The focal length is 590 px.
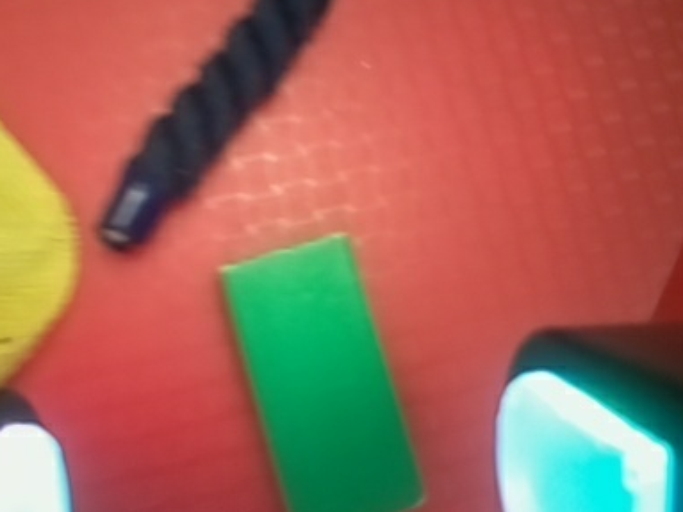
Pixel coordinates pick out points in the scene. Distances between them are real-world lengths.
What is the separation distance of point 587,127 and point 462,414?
3.33 inches

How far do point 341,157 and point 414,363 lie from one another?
0.178 ft

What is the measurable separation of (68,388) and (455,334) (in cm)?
9.4

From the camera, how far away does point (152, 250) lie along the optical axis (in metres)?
0.138

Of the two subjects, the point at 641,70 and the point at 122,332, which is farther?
the point at 641,70

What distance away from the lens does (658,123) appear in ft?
0.555

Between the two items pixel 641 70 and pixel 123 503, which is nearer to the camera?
pixel 123 503

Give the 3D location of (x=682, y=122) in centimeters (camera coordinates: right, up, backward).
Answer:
(9.8, 3.8, -17.1)

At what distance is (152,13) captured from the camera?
14.2 centimetres

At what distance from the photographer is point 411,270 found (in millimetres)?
151

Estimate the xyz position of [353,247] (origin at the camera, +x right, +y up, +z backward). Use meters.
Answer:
(0.003, 0.002, -0.148)

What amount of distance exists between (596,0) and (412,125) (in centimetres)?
7.0

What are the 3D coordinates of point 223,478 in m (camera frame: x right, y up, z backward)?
(-0.027, -0.052, -0.137)

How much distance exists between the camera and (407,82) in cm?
15.5

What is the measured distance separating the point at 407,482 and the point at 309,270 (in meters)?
0.052

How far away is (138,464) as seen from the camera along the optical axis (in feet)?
0.437

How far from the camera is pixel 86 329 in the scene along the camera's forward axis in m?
0.133

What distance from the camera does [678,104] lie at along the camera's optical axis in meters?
0.171

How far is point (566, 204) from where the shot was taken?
16.1 centimetres

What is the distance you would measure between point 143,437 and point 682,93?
17.3 centimetres
